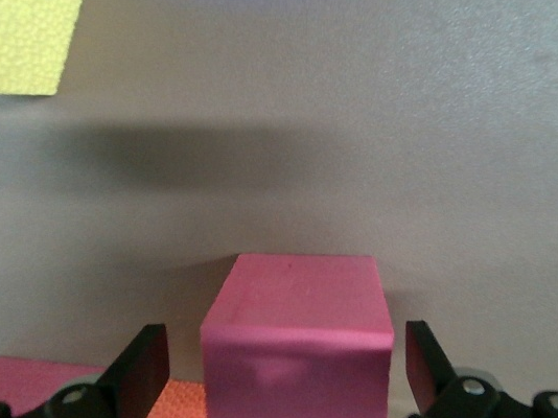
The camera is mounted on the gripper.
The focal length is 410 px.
1. What's the sideways correction so the jaws line up with the magenta block at <294, 341>? Reply in plain English.
It comes to 0.4 cm to the right.
